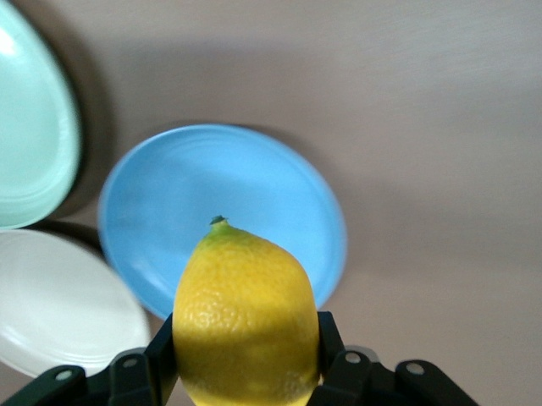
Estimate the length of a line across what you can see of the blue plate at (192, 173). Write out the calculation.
Real span ≈ 19.7 cm
Edge pixels: (99, 227), (340, 210)
Span in pixels = √((340 − 99)² + (227 − 210)²) = 242 px
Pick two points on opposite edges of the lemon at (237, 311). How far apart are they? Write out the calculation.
Real span ≈ 5.6 cm
Edge pixels: (173, 311), (316, 311)
Span in pixels = 316 − 173 = 143 px
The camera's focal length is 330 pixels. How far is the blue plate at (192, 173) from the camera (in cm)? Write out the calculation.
Distance from the camera = focal length × real span / span in pixels = 330 × 19.7 / 242 = 26.9 cm
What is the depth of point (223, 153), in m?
0.25
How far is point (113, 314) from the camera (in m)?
0.33
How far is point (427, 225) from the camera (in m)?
0.26
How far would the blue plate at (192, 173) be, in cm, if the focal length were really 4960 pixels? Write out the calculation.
Distance from the camera = focal length × real span / span in pixels = 4960 × 19.7 / 242 = 403.8 cm
